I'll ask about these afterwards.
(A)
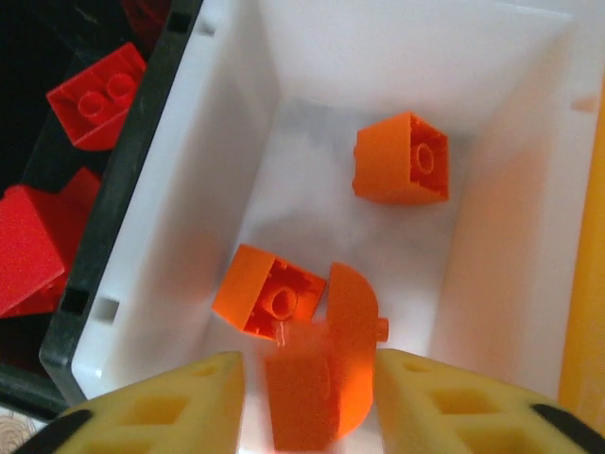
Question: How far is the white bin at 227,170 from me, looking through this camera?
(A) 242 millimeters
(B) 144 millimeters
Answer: B

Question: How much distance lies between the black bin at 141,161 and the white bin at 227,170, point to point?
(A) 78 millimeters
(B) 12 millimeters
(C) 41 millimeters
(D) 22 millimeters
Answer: C

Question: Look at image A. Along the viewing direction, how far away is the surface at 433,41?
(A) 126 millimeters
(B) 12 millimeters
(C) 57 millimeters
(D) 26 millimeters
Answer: A

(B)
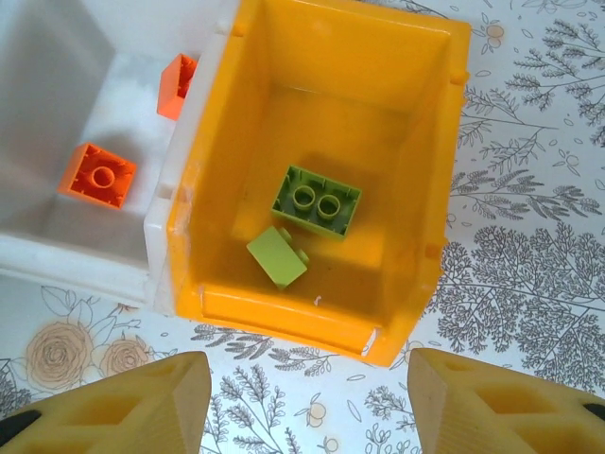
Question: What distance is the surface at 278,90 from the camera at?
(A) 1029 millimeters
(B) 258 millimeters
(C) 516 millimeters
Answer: B

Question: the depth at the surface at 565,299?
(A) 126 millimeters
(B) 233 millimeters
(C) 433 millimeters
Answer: B

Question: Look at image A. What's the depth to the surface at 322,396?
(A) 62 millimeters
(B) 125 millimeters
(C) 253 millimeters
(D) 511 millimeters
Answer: B

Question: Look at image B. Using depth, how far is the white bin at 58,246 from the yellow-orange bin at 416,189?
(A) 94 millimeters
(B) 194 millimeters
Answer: B

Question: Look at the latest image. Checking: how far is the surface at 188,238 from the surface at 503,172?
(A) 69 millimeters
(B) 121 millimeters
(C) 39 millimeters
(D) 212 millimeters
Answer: D

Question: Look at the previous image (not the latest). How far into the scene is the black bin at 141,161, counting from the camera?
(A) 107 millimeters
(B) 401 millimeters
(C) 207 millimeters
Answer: A

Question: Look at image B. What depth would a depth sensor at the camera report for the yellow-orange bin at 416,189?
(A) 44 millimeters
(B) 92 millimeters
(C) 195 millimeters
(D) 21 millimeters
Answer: C

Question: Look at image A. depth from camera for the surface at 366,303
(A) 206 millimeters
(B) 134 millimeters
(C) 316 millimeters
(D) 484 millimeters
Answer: B

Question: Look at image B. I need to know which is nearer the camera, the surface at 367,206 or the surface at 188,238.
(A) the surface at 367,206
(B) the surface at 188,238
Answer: B

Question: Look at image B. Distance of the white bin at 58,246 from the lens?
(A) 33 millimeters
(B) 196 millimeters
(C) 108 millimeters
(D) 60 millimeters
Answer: B

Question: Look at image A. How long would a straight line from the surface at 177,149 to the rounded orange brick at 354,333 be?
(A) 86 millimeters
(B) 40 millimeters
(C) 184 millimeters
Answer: A

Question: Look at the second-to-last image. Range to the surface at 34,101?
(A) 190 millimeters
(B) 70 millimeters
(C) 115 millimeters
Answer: A

